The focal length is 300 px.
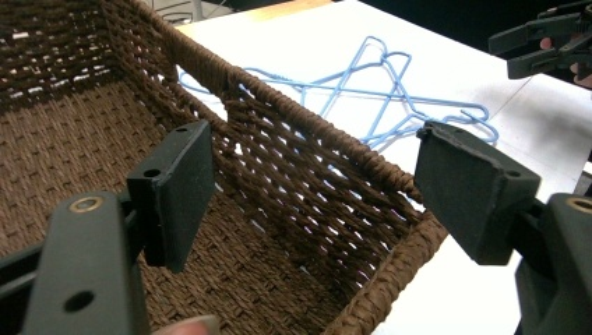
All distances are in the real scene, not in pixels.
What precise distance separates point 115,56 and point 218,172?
205 mm

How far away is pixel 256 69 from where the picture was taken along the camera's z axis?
0.41 meters

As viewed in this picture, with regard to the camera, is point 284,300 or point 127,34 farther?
point 127,34

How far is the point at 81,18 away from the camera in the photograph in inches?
12.04

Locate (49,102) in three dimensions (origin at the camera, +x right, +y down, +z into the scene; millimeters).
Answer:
(-253, -67, 309)

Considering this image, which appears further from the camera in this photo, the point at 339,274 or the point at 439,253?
the point at 439,253

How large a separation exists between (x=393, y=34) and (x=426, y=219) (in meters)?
0.54

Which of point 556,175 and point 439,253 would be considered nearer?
point 439,253

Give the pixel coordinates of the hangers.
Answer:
(376, 90)

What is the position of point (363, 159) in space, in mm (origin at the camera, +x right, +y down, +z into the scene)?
(31, -4, 138)

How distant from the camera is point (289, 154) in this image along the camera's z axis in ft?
0.58

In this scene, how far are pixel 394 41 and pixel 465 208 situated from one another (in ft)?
1.72

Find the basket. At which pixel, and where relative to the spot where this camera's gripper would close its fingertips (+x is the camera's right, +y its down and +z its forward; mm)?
(328, 147), offset (12, -6, 44)

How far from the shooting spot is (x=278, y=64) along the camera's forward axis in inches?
16.84

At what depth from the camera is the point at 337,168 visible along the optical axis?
154 millimetres

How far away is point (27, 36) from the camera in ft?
0.94

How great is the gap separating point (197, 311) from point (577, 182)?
39.6cm

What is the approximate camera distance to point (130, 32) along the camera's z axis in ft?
0.91

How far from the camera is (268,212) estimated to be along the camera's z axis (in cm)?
22.3
